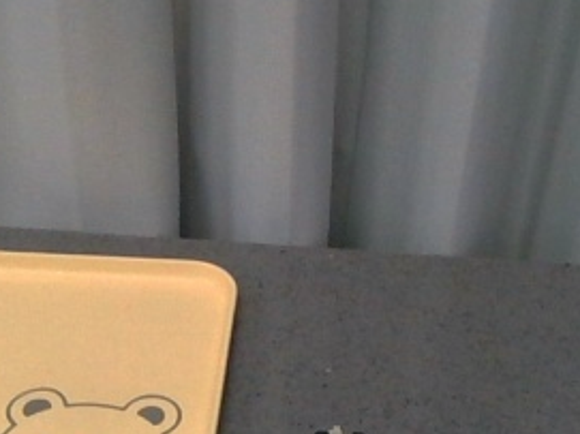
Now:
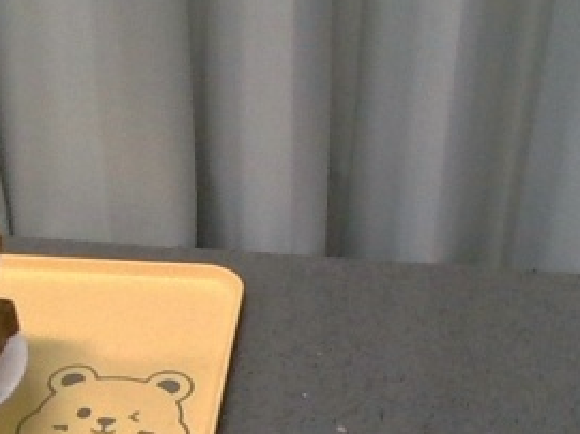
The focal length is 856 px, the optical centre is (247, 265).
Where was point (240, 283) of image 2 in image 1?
[233, 283]
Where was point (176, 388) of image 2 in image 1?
[161, 417]
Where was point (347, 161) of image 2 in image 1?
[354, 139]
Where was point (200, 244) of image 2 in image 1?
[184, 233]
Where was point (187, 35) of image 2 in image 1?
out of view
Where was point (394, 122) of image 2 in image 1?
[410, 95]
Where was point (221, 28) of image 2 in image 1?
out of view
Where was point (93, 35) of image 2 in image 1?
out of view
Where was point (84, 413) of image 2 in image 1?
out of view
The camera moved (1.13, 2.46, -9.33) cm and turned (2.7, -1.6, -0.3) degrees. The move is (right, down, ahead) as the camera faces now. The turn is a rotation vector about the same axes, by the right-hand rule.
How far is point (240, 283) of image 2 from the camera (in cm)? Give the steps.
Same point in image 1: (233, 283)
Lens distortion: small
Without the rotation = (233, 283) rotated by (-2.7, 1.6, 0.3) degrees = (257, 323)
Parallax in y = 323 - 283 = 40 px
Pixels from centre = 323 - 265 = 58 px
Depth = (focal length × move down - pixels from centre × move ahead) / parallax = (856 × 2.46 - 58 × (-9.33)) / 40 = (2105.76 - (-541.14)) / 40 = 2646.9 / 40 = 66.2 cm
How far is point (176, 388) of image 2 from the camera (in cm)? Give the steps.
Same point in image 1: (161, 417)
Lens distortion: small
Without the rotation = (161, 417) rotated by (-2.7, 1.6, 0.3) degrees = (183, 458)
Parallax in y = 458 - 388 = 70 px
Pixels from centre = 458 - 265 = 193 px
Depth = (focal length × move down - pixels from centre × move ahead) / parallax = (856 × 2.46 - 193 × (-9.33)) / 70 = (2105.76 - (-1800.69)) / 70 = 3906.45 / 70 = 55.8 cm
